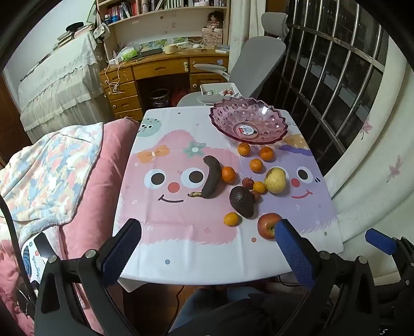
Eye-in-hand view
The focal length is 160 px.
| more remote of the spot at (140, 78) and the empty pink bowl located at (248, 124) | the spot at (140, 78) |
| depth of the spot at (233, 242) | 35.4 cm |
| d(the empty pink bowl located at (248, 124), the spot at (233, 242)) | 43.7 cm |
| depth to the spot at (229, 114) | 57.9 cm |
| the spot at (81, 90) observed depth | 96.9 cm |
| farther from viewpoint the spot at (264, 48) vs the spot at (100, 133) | the spot at (100, 133) |
